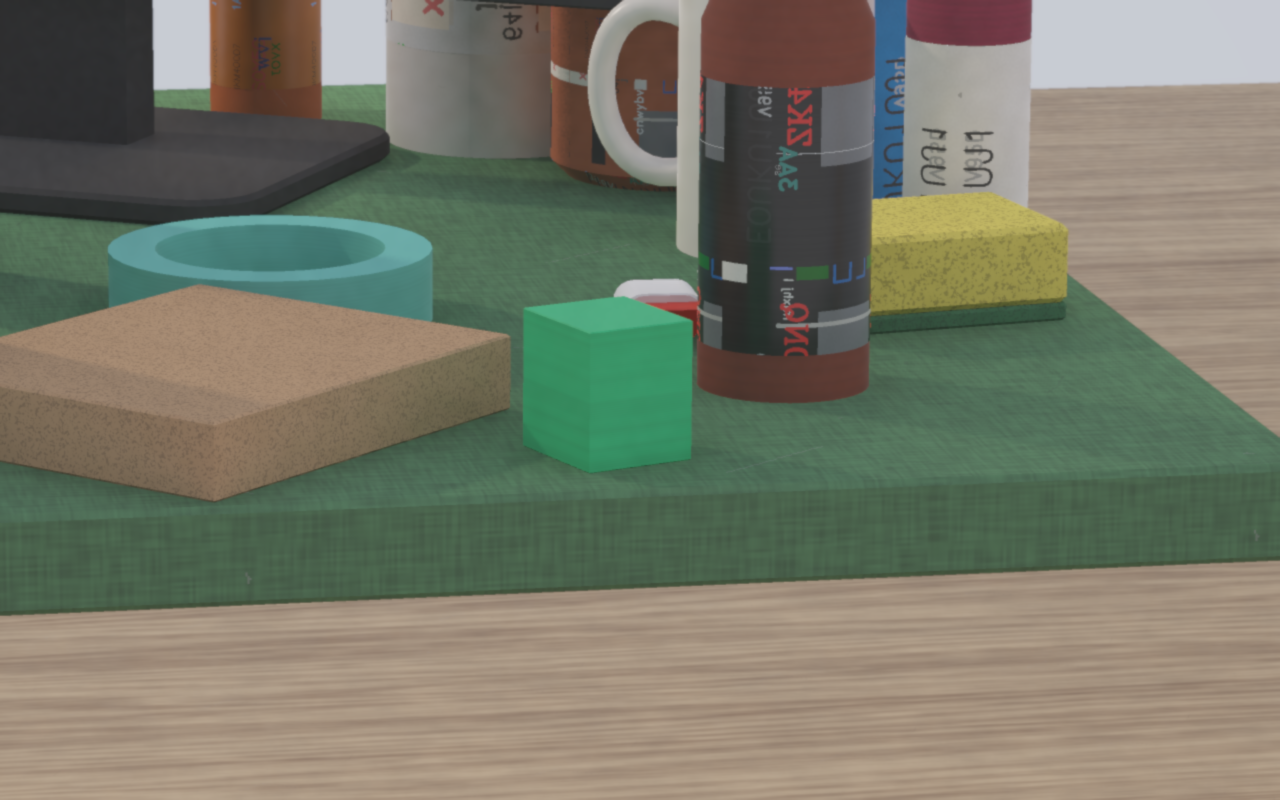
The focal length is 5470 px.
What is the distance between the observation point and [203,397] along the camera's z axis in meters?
1.60

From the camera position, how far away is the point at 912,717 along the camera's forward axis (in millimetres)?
4068

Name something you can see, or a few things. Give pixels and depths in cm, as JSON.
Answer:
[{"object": "box", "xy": [235, 389], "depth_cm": 160.6}]

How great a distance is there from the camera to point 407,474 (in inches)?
63.25

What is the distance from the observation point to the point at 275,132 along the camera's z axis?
2.08m

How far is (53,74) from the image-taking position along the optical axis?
2057mm

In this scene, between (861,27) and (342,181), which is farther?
(342,181)

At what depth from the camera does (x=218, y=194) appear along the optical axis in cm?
196.3

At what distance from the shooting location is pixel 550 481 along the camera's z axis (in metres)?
1.60

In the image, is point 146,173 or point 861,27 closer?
point 861,27

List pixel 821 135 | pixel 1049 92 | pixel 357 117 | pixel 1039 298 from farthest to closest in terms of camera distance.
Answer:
pixel 1049 92 > pixel 357 117 > pixel 1039 298 > pixel 821 135

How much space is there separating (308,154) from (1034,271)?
345 millimetres

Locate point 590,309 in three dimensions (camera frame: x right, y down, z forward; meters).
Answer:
(-0.015, -0.027, 1.630)

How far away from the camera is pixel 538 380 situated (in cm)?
162.9

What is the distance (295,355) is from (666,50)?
0.39 meters

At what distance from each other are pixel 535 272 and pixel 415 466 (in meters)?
0.28

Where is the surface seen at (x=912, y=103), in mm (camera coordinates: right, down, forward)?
(93, -102, 1877)

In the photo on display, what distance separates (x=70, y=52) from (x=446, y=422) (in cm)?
44.4
